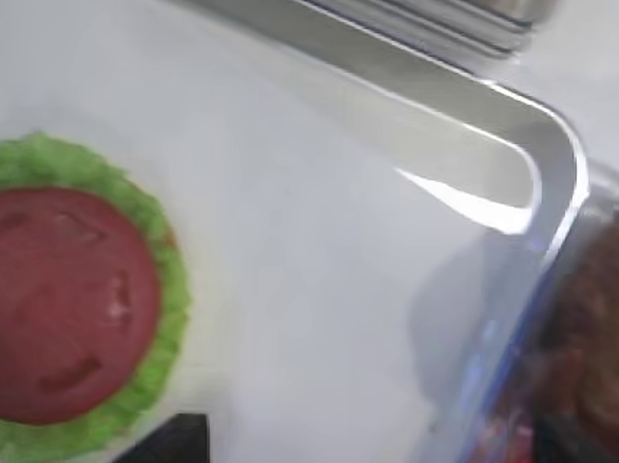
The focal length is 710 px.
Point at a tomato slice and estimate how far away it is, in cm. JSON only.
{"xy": [40, 310], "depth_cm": 24.2}
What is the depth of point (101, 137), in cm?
27.4
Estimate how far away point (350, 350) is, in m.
0.282
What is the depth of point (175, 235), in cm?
27.7
